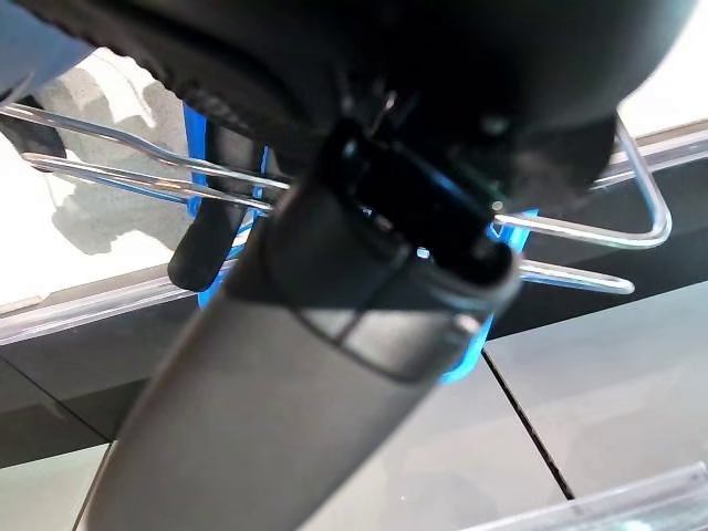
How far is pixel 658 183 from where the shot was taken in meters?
0.504

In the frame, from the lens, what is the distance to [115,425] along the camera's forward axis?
0.593m

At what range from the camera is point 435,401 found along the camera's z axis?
0.562 meters

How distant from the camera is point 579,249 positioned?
1.811ft

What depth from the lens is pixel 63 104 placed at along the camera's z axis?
0.405 meters

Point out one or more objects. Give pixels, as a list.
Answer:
- wire handles [575,227]

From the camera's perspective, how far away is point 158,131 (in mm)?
438
